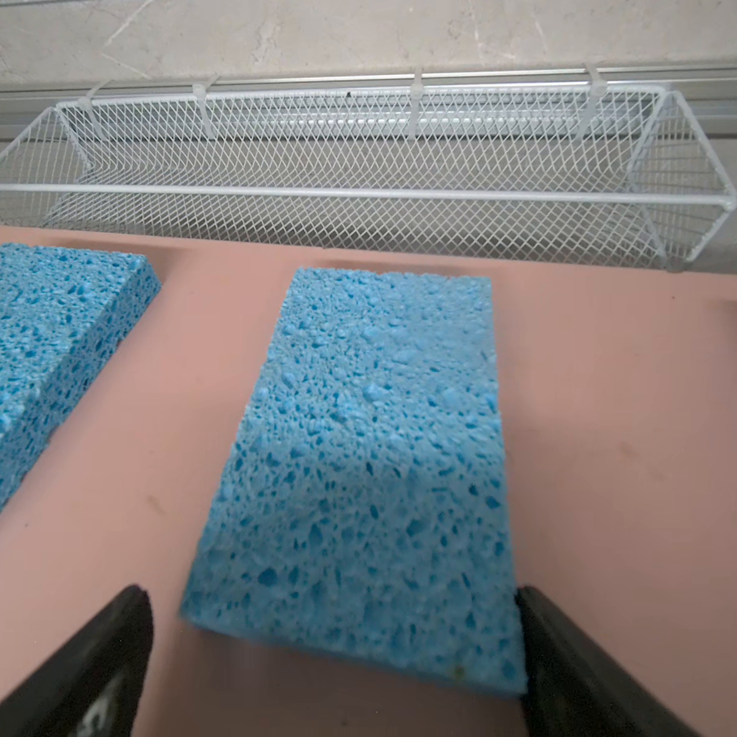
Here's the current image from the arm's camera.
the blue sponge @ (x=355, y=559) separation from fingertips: 1.2 cm
